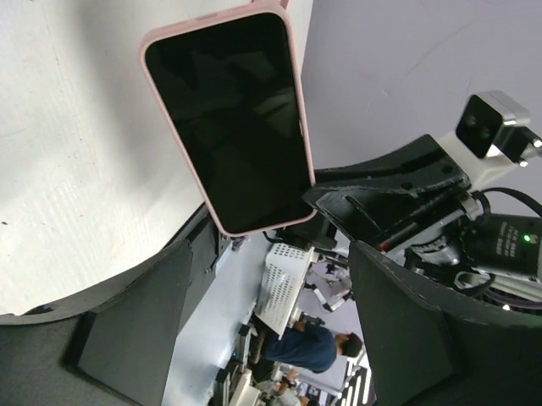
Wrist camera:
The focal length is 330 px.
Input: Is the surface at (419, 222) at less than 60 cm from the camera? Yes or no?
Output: Yes.
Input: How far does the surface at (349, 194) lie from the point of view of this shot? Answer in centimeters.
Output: Around 25.3 cm.
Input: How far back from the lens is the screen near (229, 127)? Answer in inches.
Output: Around 7.9 in.
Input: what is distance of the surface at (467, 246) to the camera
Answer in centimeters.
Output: Around 30.0 cm.
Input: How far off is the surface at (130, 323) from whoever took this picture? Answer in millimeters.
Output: Around 87 mm.
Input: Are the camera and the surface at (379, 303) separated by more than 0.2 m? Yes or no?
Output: No.
